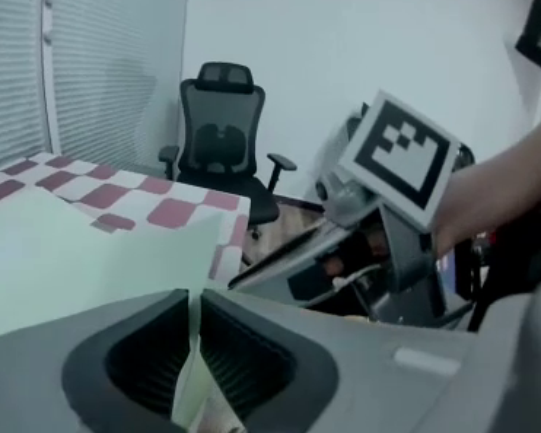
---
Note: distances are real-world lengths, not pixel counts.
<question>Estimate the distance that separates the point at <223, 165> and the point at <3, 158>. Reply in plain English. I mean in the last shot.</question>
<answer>Roughly 45.9 inches.</answer>
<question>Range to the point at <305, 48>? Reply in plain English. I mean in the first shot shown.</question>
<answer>54.1 inches.</answer>
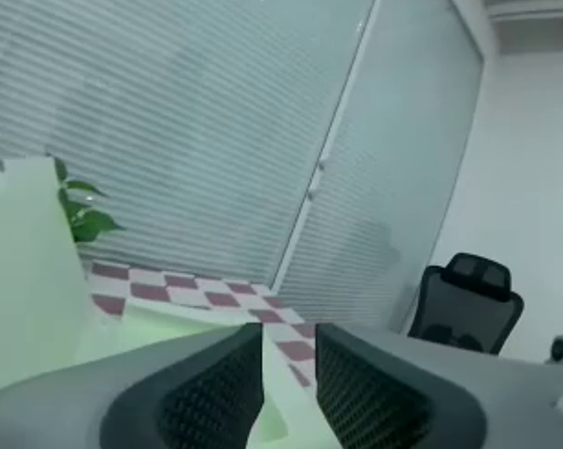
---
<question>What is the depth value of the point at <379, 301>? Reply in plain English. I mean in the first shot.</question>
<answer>The camera is 6.5 inches from the point at <379, 301>.</answer>
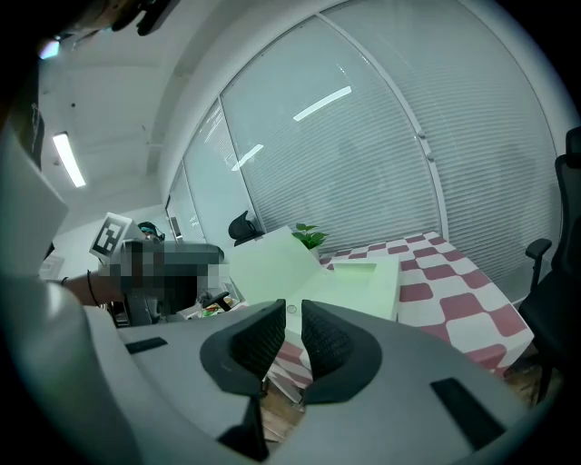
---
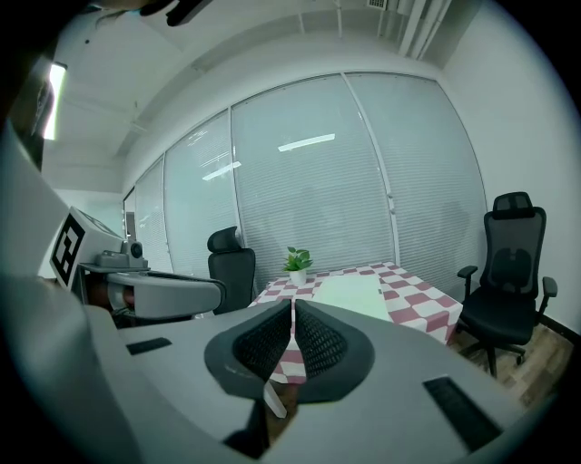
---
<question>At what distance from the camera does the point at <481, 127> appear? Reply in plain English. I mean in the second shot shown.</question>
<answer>Looks like 61.9 inches.</answer>
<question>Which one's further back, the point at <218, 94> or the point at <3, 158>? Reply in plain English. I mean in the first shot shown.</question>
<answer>The point at <218, 94>, by depth.</answer>
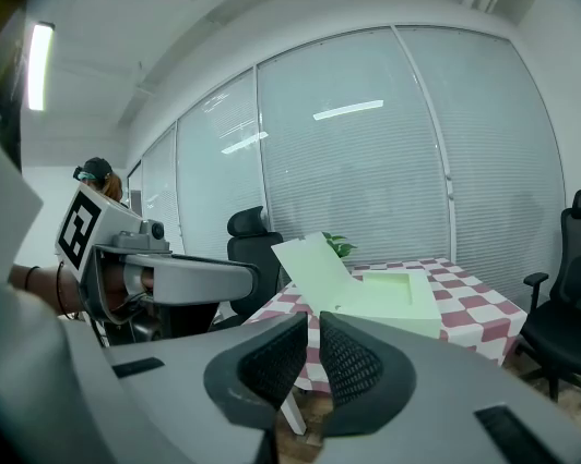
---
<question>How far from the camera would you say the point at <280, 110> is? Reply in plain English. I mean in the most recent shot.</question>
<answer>That's 38.8 inches.</answer>
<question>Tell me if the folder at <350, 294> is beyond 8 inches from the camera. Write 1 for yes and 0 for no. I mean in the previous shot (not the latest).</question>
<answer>1</answer>
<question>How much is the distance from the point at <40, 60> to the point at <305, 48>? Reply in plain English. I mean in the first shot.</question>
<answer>Best guess: 63.7 inches.</answer>
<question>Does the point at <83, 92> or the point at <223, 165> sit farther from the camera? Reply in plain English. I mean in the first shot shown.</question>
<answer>The point at <223, 165> is more distant.</answer>
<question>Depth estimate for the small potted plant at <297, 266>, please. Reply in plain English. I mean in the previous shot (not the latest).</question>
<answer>Around 30.1 inches.</answer>
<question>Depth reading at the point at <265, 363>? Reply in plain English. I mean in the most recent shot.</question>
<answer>The camera is 2.5 inches from the point at <265, 363>.</answer>
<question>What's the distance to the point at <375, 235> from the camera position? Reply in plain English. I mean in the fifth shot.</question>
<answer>Close to 33.2 inches.</answer>
